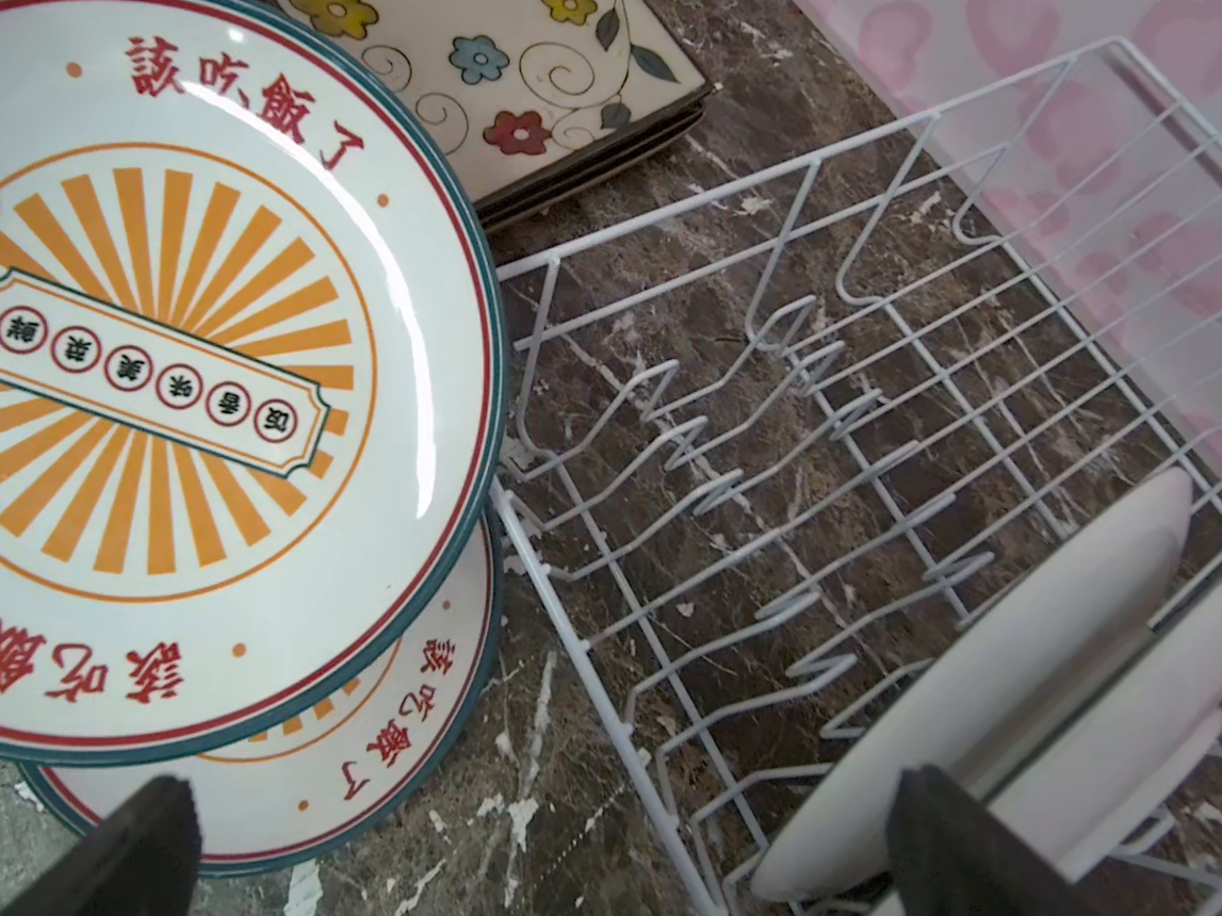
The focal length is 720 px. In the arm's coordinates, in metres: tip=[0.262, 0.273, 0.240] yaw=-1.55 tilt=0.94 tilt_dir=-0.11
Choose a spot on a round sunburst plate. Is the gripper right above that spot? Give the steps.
Round sunburst plate: pixel (78, 360)
Where the gripper would land: (440, 792)
Error right in the image ≈ -0.116 m
Error up in the image ≈ 0.104 m
Image right, in the arm's axes = (cos(yaw), sin(yaw)) = (cos(-1.55), sin(-1.55)) = (0.021, -1.000)
Image up, in the arm's axes = (-sin(yaw), cos(yaw)) = (1.000, 0.021)
Move = error right × image right + error up × image up = -0.116 × (0.021, -1.000) + 0.104 × (1.000, 0.021) = (0.102, 0.118) m
New position = tip + move = (0.262, 0.273) + (0.102, 0.118) = (0.364, 0.391) m
Length of the move = √(0.102² + 0.118²) = 0.156 m
Lined up (within 0.02 m)? 0.156 ≥ 0.02, so no
